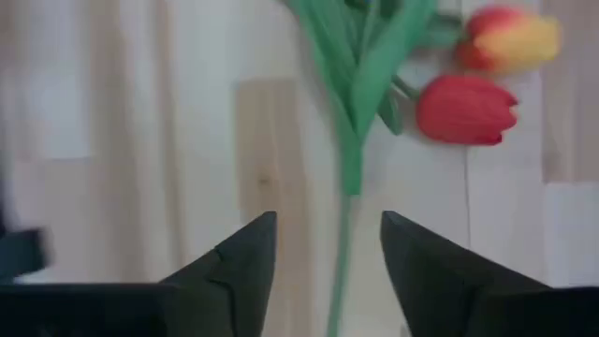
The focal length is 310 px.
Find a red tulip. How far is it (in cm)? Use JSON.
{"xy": [464, 115], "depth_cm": 14.5}
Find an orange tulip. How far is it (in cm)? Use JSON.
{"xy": [512, 42], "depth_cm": 13.6}
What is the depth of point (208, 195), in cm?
17.8
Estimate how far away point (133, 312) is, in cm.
3.6
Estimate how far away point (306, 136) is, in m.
0.174
